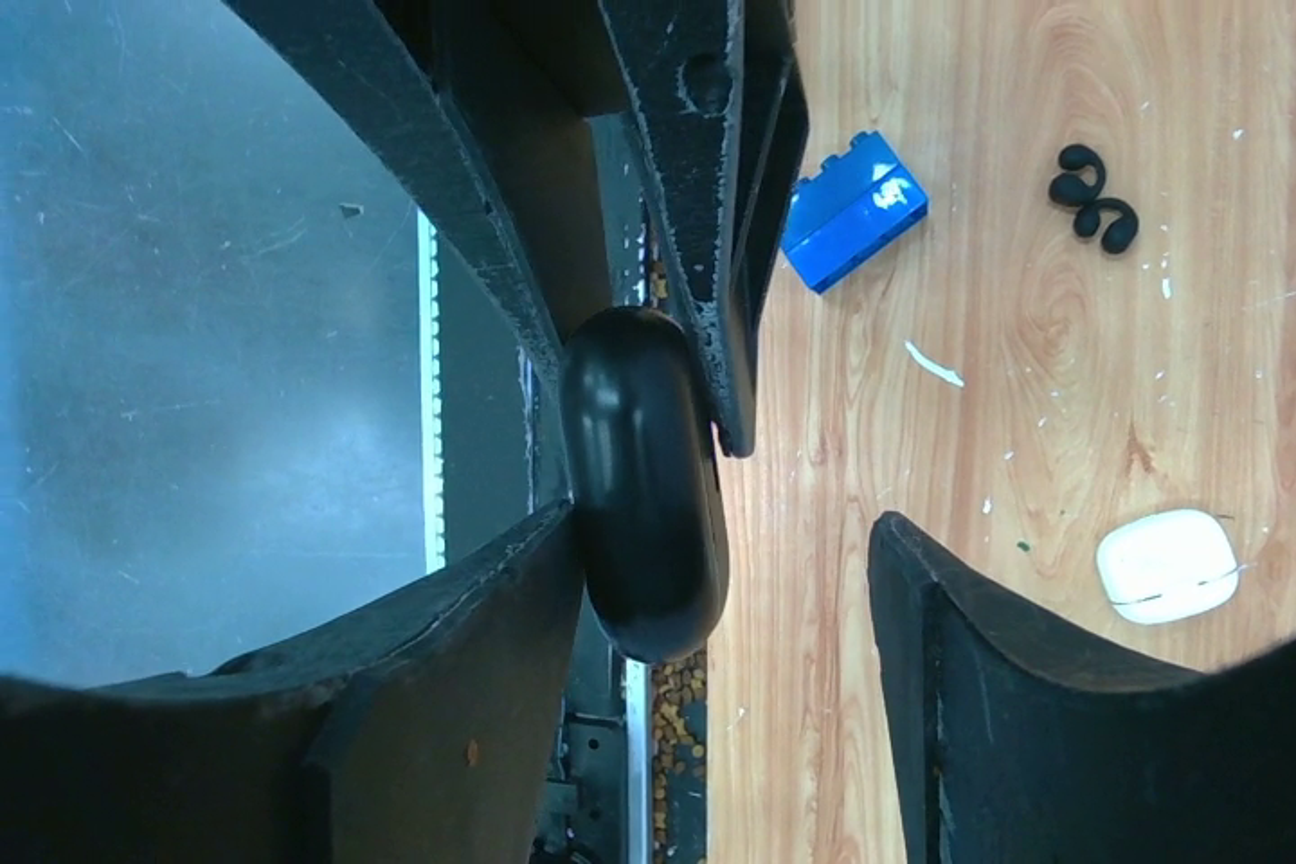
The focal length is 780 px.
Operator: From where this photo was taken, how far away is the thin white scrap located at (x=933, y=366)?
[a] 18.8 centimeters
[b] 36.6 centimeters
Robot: b
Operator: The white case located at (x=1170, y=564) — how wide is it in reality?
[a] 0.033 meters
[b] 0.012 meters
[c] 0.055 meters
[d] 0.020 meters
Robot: c
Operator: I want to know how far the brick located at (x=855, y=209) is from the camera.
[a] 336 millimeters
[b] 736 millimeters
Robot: a
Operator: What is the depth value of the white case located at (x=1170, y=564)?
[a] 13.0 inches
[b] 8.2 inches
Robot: a
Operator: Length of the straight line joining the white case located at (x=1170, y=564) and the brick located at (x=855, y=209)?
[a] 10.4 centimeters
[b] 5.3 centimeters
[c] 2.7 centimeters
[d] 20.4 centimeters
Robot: d
